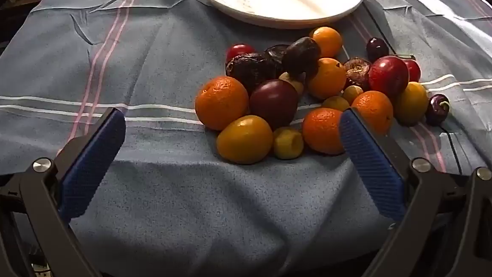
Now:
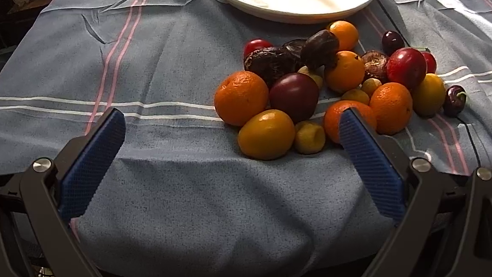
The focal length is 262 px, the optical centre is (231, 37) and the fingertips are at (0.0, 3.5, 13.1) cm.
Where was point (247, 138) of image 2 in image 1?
[225, 143]
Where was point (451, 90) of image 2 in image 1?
[434, 99]
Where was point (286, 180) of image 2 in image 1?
[262, 185]
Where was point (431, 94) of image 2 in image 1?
[413, 102]
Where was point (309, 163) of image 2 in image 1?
[286, 169]
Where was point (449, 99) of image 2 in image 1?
[432, 107]
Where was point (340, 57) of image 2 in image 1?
[321, 64]
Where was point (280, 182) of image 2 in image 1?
[256, 187]
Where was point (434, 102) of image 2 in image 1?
[417, 110]
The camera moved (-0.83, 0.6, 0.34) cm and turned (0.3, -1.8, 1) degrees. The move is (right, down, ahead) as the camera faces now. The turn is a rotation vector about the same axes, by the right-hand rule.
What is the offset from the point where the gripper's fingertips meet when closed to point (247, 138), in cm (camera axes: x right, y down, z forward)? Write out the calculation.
Same point in image 1: (225, 143)
Lens distortion: small
Corrected for the turn = (225, 143) rotated by (-0.3, 1.8, -1) degrees = (235, 145)
Disparity in x = 235 - 247 = -12 px
Pixels from centre = 235 - 231 = 4 px
Depth = (focal length · move right - pixels from centre · move ahead) / disparity = (262 · (-0.83) - 4 · 0.34) / (-12) = (-217.46 - 1.36) / (-12) = -218.82 / (-12) = 18.2 cm
Right of the camera ≈ 1.2 cm
Down from the camera ≈ 7.4 cm
Offset = (right, down, depth) - fingertips = (1.2, 7.4, 18.2) - (0.0, 3.5, 13.1) = (1.2, 3.9, 5.1) cm
Between the fingers? no
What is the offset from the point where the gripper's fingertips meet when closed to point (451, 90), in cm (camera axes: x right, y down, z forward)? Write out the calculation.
Same point in image 1: (434, 99)
Lens distortion: too large to triangulate
Estimated depth ≈ 18.1 cm
Right of the camera ≈ 21.2 cm
Down from the camera ≈ 5.1 cm
Offset = (right, down, depth) - fingertips = (21.2, 5.1, 18.1) - (0.0, 3.5, 13.1) = (21.2, 1.6, 5.0) cm
Between the fingers? no
